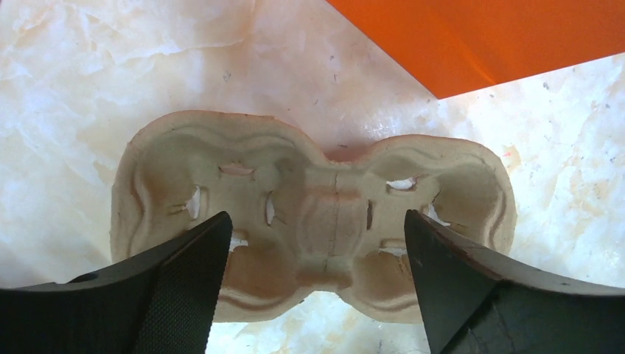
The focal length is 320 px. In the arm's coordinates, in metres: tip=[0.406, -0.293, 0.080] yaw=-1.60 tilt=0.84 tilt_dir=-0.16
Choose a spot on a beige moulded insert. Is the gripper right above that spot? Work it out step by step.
Beige moulded insert: pixel (315, 208)
Spot straight below the gripper: (313, 213)
Error right in the image ≈ 0.002 m
Error up in the image ≈ 0.003 m
Image right, in the arm's axes = (cos(yaw), sin(yaw)) = (cos(-1.60), sin(-1.60)) = (-0.029, -1.000)
Image up, in the arm's axes = (-sin(yaw), cos(yaw)) = (1.000, -0.029)
Move = error right · image right + error up · image up = 0.002 · (-0.029, -1.000) + 0.003 · (1.000, -0.029) = (0.003, -0.002) m
Goal = tip + move = (0.406, -0.293) + (0.003, -0.002) = (0.409, -0.295) m
Distance to move = √(0.003² + (-0.002)²) = 0.004 m
Lined up (within 0.02 m)? 0.004 < 0.02, so yes
